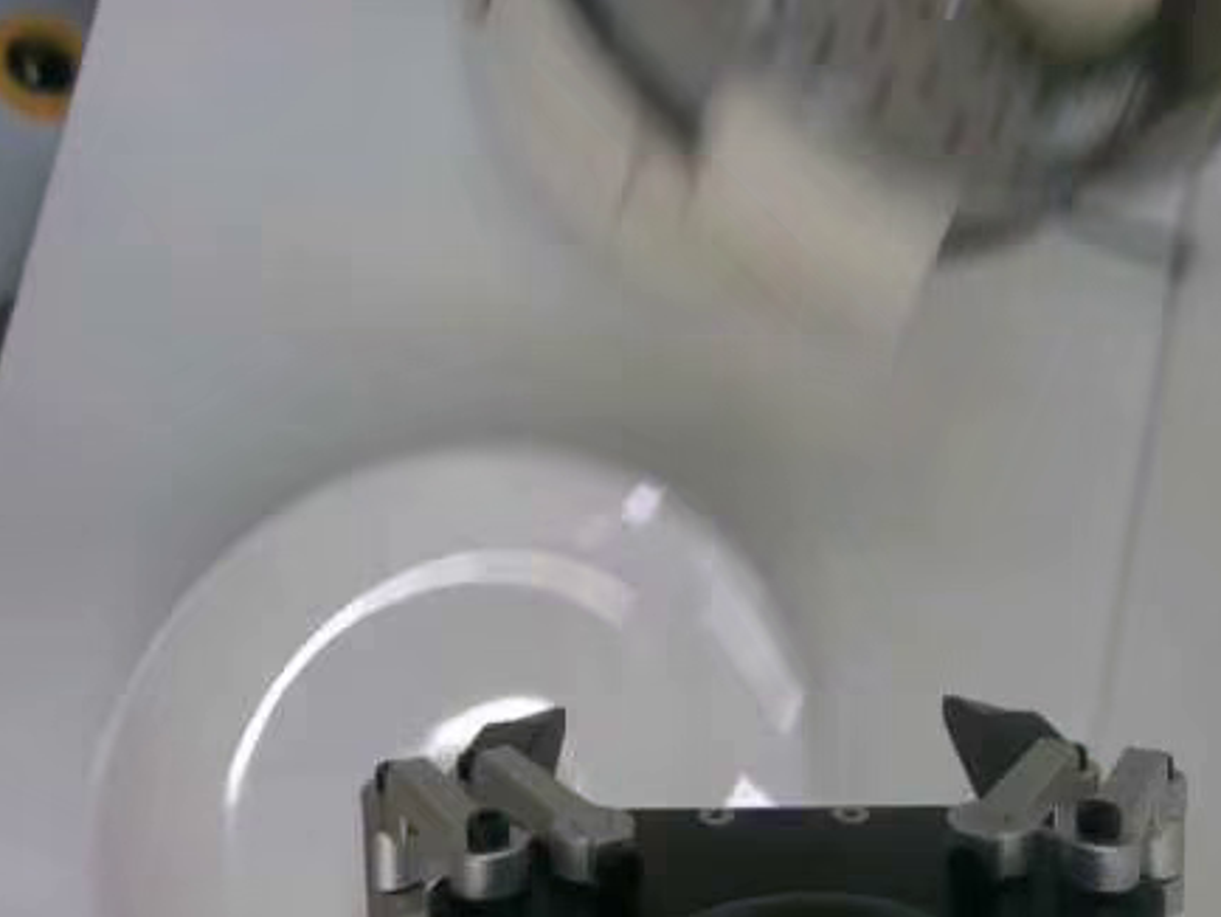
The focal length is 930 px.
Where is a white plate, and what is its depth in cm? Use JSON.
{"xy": [496, 583], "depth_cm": 42.6}
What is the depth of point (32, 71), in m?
0.778
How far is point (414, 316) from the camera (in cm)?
41.6
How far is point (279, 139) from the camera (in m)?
0.394
